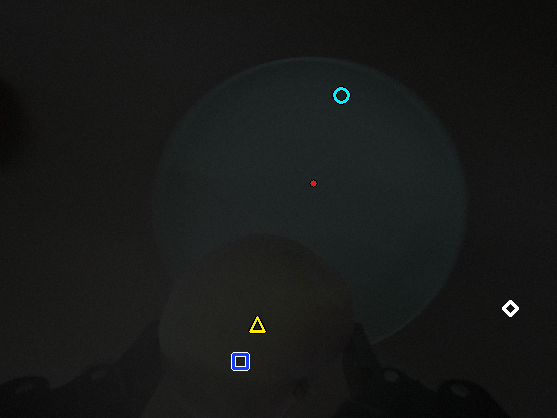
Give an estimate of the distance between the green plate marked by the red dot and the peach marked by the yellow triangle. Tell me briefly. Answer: They're about 164 millimeters apart.
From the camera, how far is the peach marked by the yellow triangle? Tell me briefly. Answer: 114 millimeters or so.
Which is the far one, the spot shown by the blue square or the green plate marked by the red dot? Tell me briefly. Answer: The green plate marked by the red dot is the more distant one.
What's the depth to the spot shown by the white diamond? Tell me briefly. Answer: It's 271 millimeters away.
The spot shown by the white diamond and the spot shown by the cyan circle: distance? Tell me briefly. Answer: About 218 millimeters, straight-line.
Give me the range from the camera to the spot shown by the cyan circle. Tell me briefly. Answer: 243 millimeters, roughly.
